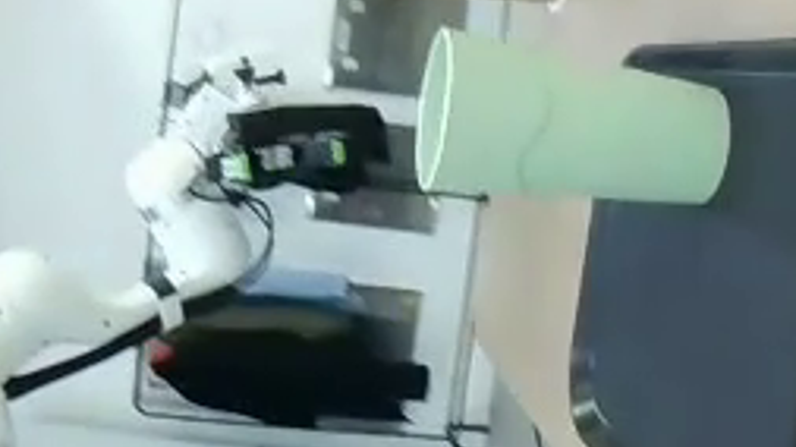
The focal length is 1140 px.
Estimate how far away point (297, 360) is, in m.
4.202
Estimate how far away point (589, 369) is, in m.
0.781
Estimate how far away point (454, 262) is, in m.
4.363
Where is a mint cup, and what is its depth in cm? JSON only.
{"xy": [517, 118], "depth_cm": 56.6}
